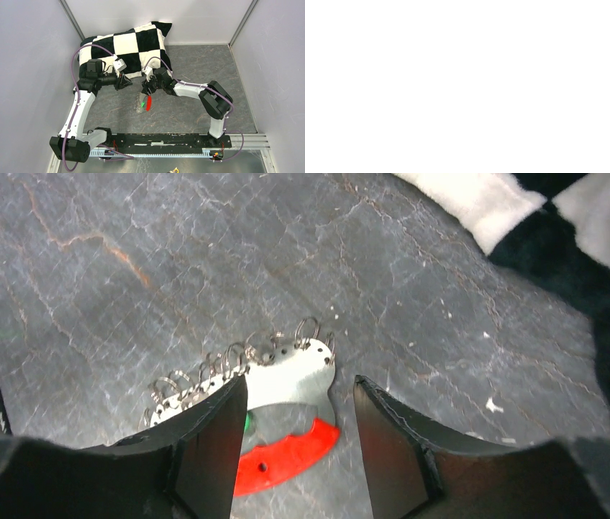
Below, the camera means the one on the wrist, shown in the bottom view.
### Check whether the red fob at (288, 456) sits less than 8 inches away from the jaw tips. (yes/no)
yes

